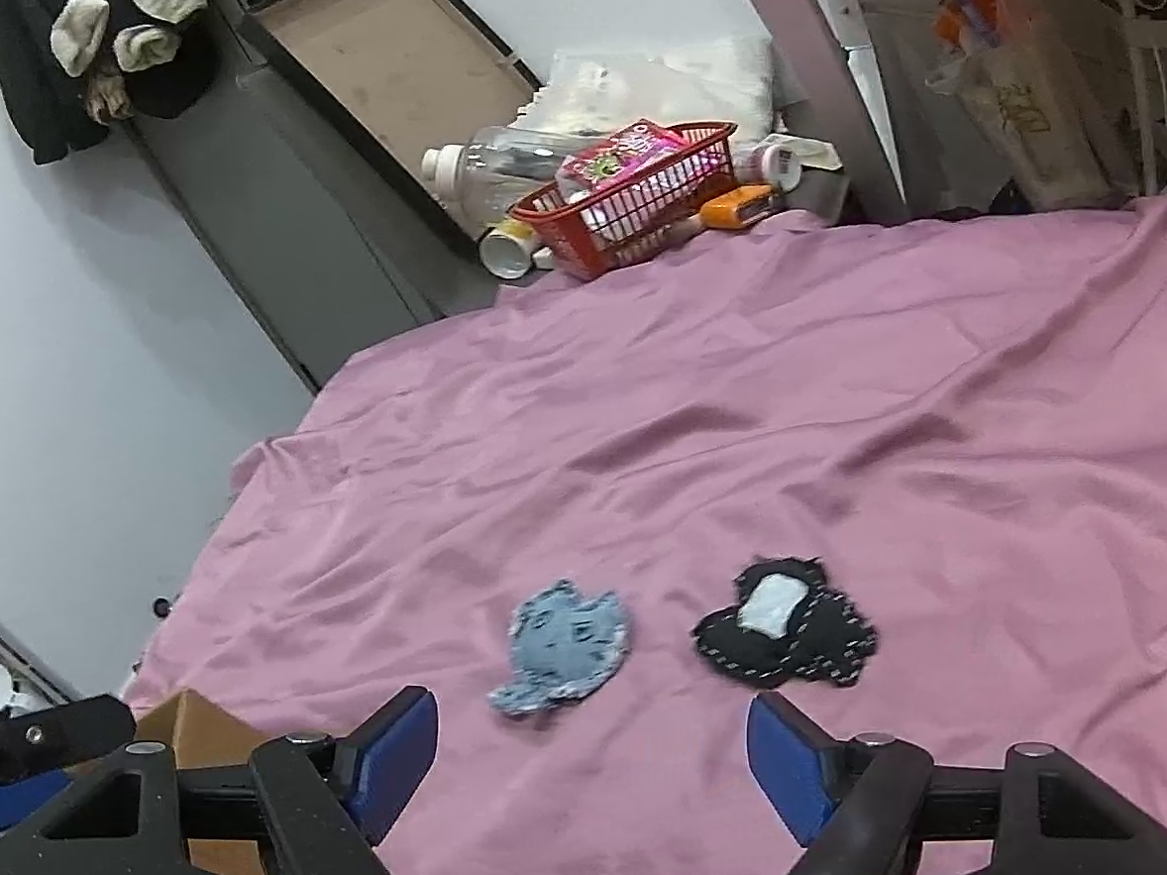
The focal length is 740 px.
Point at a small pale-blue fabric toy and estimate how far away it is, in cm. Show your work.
Position in the image: (565, 650)
Edges: (547, 713), (583, 591)
Span in the image = sqrt((583 - 547)**2 + (713 - 591)**2) = 127 px
True span ~ 5.7 cm
Distance from the camera = focal length * true span / span in the image = 740 * 5.7 / 127 = 33.2 cm
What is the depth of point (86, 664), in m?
1.193
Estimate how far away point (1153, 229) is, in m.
0.314
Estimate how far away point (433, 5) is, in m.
0.833
